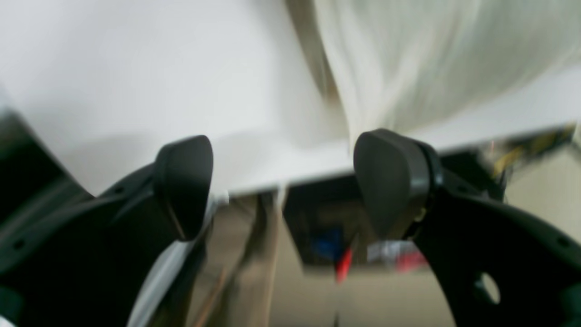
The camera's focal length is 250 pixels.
The image puts the surface at 307,67 at a depth of 15 cm.
The distance from the camera to the surface at 76,24 is 16 cm.
The surface at 253,67 has a depth from the camera of 16 cm.
From where the picture was taken, the surface at 503,135 is about 15 cm away.
Of the surface at 534,196 and the surface at 367,265, the shallower in depth is the surface at 367,265.
